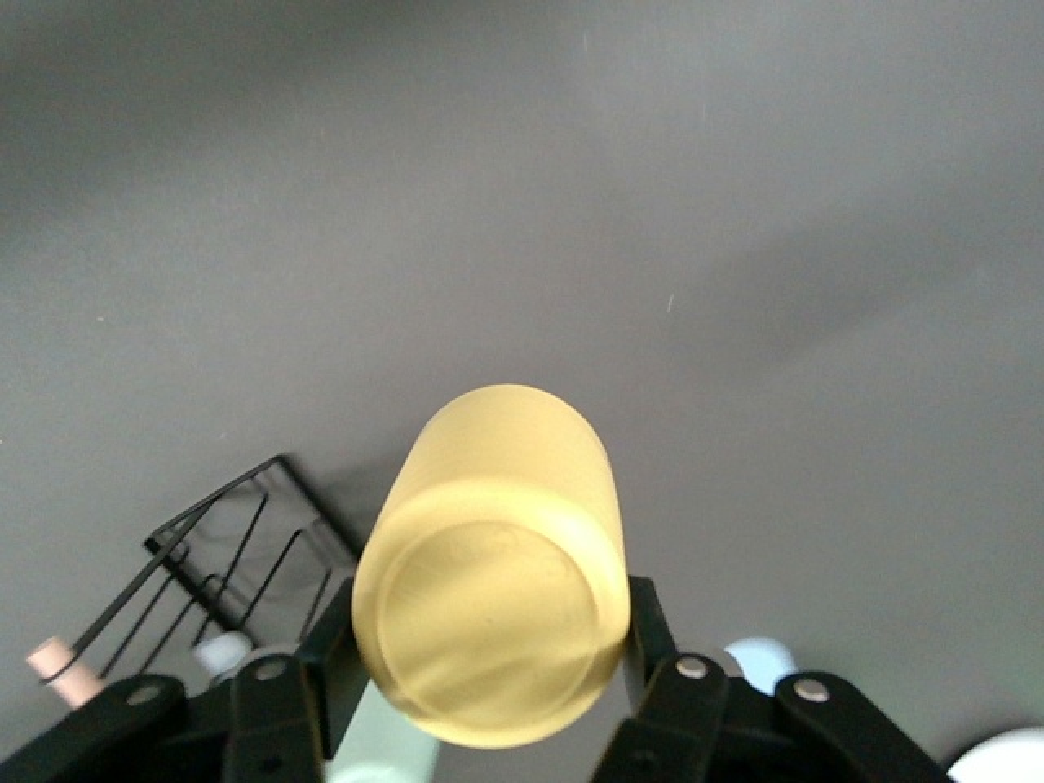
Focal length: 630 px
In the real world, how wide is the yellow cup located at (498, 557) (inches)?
About 2.2 inches.
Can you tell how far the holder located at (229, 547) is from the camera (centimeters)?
About 48.6 centimeters.
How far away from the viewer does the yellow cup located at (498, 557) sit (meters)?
About 0.126 meters.
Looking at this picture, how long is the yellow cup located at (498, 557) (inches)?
About 3.6 inches.
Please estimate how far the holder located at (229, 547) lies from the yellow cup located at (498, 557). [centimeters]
About 43.3 centimeters.
